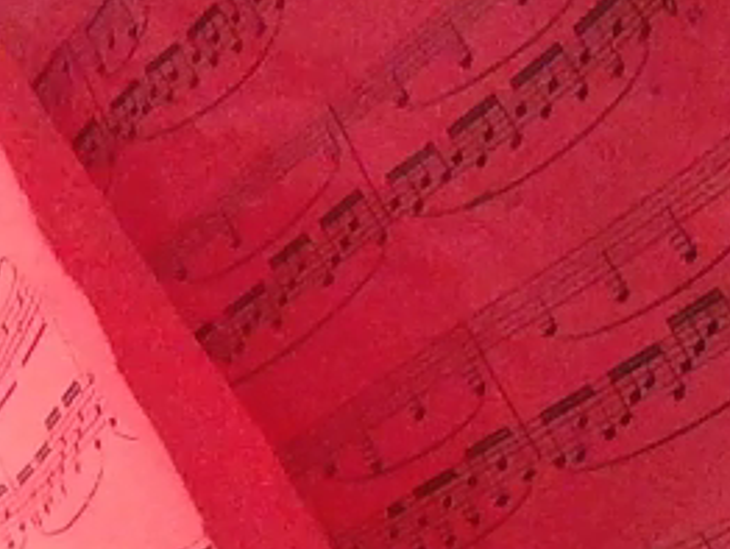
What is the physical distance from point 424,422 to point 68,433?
2.78 inches

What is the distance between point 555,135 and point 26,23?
111 millimetres

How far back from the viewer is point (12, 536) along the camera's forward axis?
21.0cm

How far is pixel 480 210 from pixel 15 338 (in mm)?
95

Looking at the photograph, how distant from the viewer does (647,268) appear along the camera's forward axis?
0.160 m

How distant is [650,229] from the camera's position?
0.526ft

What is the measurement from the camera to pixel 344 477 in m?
0.180

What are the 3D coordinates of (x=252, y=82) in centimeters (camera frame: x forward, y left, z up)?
(19.2, 1.9, 3.3)

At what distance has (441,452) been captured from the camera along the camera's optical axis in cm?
17.3

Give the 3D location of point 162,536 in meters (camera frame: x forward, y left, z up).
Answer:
(0.189, 0.036, -0.046)

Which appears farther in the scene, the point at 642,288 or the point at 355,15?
the point at 355,15

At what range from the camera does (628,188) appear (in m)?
0.162

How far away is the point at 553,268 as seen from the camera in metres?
0.167

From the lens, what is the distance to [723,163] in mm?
156

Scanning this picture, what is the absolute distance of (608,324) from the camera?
6.41 inches

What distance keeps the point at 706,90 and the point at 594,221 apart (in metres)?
0.024

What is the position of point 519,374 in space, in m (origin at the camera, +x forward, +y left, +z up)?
(0.168, -0.024, -0.016)

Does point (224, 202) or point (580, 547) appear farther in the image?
point (224, 202)

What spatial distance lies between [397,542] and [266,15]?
92 millimetres

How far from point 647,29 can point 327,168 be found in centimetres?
5.6
